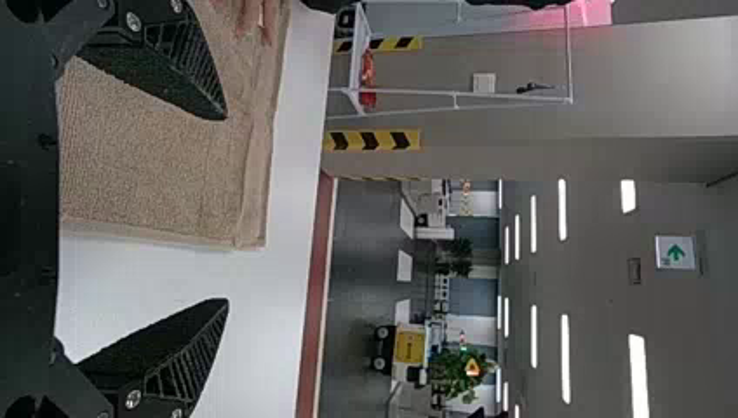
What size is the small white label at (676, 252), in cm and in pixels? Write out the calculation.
Physical span ≈ 21.9 cm
Edges: (676, 237), (676, 269)
Span in the image = 269 - 237 = 32 px
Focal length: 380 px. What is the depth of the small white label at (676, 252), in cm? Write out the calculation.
Depth = focal length * physical span / span in the image = 380 * 21.9 / 32 = 260.1 cm
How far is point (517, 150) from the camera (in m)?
2.226
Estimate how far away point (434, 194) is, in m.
8.868
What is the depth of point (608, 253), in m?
4.244
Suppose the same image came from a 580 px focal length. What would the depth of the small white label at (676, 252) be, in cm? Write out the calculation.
Depth = focal length * physical span / span in the image = 580 * 21.9 / 32 = 396.9 cm
